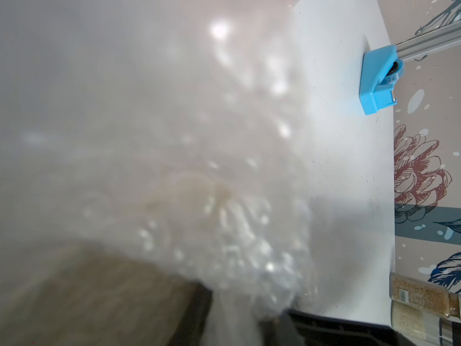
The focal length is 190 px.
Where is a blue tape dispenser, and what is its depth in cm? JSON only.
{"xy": [382, 64], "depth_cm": 30.2}
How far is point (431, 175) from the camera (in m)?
0.523
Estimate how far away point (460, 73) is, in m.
0.520
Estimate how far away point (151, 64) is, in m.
0.079
